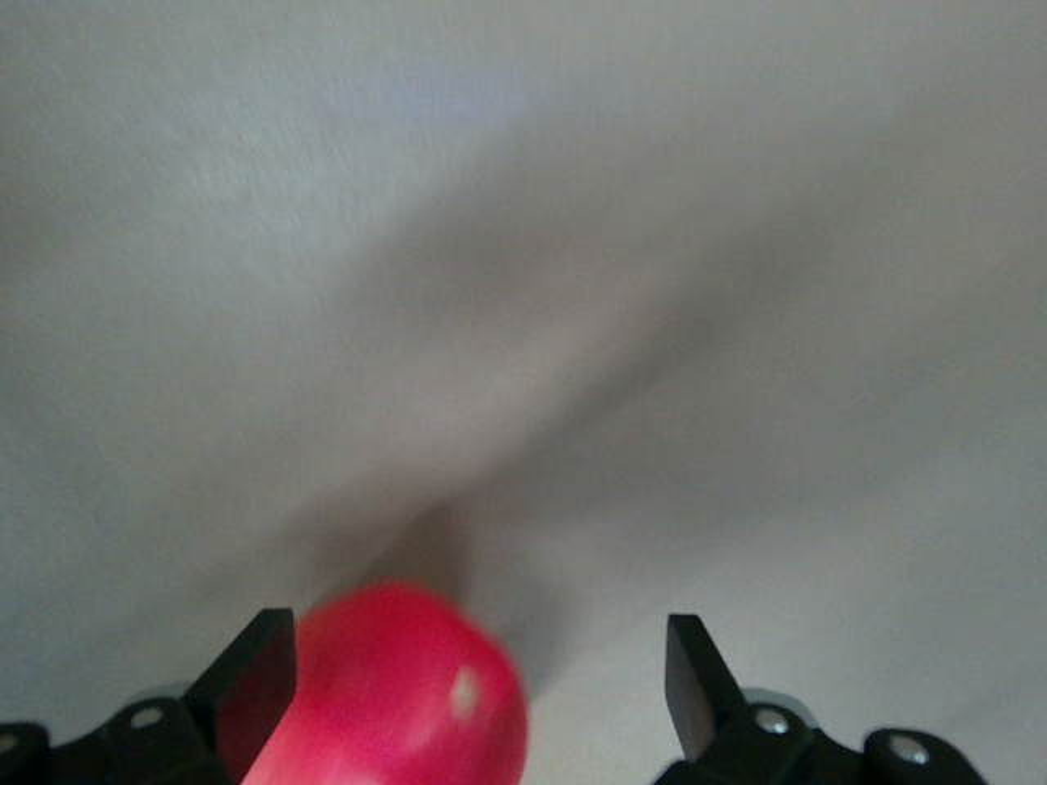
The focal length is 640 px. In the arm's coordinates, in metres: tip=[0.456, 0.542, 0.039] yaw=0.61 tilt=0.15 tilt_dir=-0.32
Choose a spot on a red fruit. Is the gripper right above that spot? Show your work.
Red fruit: at (409, 699)
Going straight down, the gripper lands at: (480, 547)
Offset right in the picture ≈ -0.020 m
Offset up in the picture ≈ -0.018 m
Picture right, in the arm's axes = (cos(yaw), sin(yaw)) = (cos(0.61), sin(0.61)) = (0.820, 0.573)
Picture up, in the arm's axes = (-sin(yaw), cos(yaw)) = (-0.573, 0.820)
Move = offset right × picture right + offset up × picture up = -0.020 × (0.820, 0.573) + (-0.018) × (-0.573, 0.820) = (-0.006, -0.026) m
New position = tip + move = (0.456, 0.542) + (-0.006, -0.026) = (0.450, 0.516) m
Distance to move = √((-0.006)² + (-0.026)²) = 0.027 m
Lined up (within 0.02 m)? 0.027 ≥ 0.02, so no
